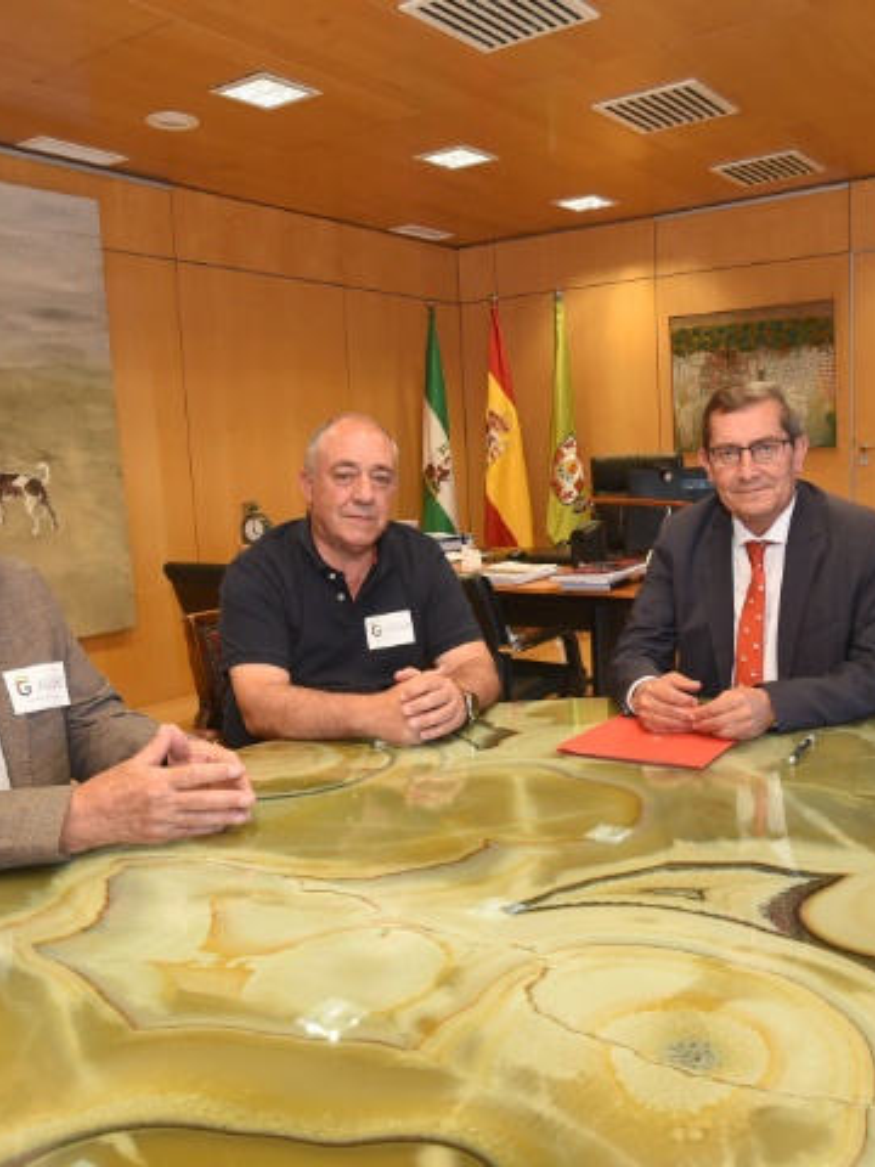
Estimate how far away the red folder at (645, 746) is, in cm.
166.9
